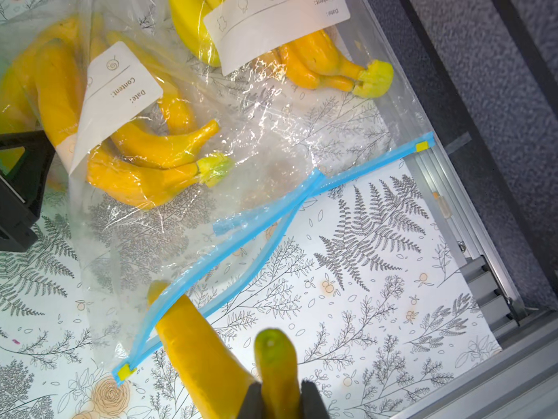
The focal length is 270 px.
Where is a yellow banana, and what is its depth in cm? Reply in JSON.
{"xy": [151, 151], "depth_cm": 25.1}
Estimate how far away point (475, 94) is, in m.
0.295
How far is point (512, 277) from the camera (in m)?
0.335
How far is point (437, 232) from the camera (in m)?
0.309
